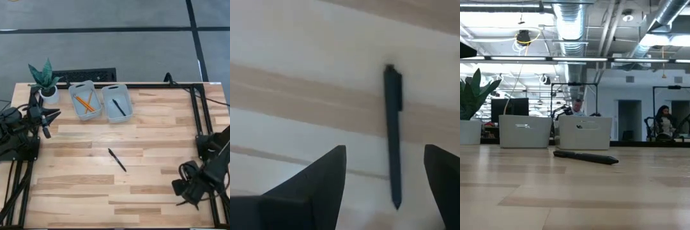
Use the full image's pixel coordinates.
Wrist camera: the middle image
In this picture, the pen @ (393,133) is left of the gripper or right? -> From the hand's current position, the pen @ (393,133) is to the right.
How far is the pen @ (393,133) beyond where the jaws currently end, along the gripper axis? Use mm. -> The pen @ (393,133) lies ahead of the gripper tips, along the gripper axis, by 59 mm.
